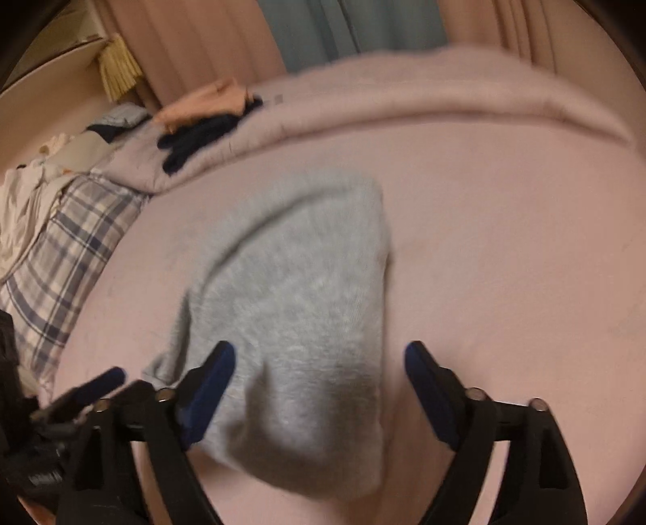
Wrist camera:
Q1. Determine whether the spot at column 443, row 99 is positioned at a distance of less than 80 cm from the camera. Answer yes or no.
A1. Yes

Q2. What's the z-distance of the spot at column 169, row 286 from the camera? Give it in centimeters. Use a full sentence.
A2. The spot at column 169, row 286 appears at a camera distance of 34.1 cm.

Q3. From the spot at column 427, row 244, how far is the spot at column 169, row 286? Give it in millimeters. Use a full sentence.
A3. The Euclidean distance from the spot at column 427, row 244 to the spot at column 169, row 286 measures 366 mm.

